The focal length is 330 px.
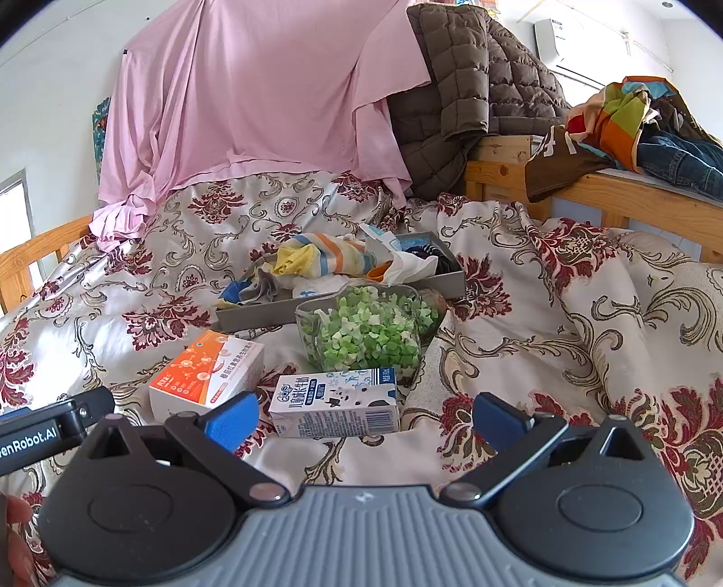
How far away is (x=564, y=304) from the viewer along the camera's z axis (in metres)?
0.336

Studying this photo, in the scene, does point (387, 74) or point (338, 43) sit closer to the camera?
point (387, 74)

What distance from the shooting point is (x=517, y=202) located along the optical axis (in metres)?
0.585

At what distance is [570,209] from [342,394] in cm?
50.5

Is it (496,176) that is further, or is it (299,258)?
(496,176)

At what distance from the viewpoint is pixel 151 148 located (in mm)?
949

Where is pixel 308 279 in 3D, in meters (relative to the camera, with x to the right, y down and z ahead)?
(-0.082, -0.048, 0.469)

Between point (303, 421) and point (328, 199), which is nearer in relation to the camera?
point (303, 421)

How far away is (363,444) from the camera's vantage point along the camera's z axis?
0.263m

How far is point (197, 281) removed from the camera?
0.633 meters

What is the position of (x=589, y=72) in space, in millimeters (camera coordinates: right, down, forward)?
(1199, -1295, 1140)

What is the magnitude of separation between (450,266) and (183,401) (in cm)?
36.8

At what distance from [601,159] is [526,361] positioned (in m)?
0.404

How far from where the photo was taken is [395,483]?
8.86 inches

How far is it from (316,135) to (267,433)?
1.087 m

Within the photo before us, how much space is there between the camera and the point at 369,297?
1.302 ft

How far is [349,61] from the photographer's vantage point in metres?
0.981
